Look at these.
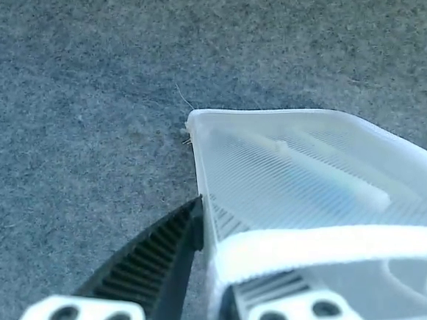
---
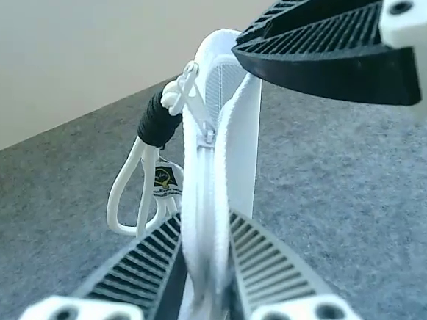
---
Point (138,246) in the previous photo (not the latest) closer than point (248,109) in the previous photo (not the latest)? Yes.
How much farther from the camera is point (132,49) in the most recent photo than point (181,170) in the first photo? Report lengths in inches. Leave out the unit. 9
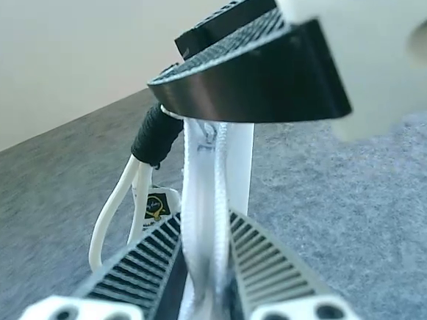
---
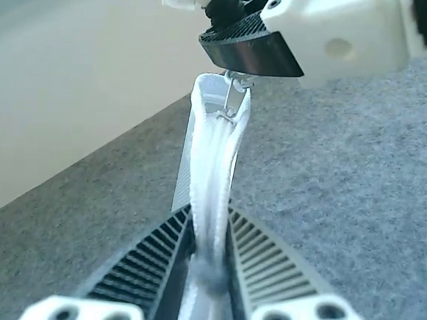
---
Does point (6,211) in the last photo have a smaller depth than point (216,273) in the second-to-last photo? No.
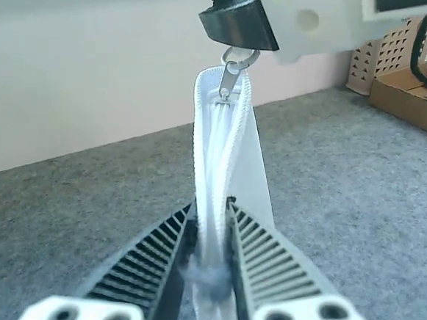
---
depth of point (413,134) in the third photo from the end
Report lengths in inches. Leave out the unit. 14
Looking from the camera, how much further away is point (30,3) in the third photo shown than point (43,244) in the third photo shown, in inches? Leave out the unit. 2
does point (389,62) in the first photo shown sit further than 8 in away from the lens Yes.
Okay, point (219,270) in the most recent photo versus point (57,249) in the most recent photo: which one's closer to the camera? point (219,270) in the most recent photo
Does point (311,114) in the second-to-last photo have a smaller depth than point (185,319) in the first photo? No.
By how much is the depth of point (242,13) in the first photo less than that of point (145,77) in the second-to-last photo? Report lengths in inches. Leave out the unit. 9
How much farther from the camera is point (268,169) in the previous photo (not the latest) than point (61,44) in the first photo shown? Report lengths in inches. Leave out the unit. 3
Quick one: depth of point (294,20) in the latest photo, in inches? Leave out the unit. 5
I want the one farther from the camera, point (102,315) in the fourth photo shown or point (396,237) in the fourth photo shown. point (396,237) in the fourth photo shown
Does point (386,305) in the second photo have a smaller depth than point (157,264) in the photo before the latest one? No.
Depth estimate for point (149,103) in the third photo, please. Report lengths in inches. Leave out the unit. 20
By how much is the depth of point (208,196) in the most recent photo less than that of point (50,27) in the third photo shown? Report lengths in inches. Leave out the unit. 12
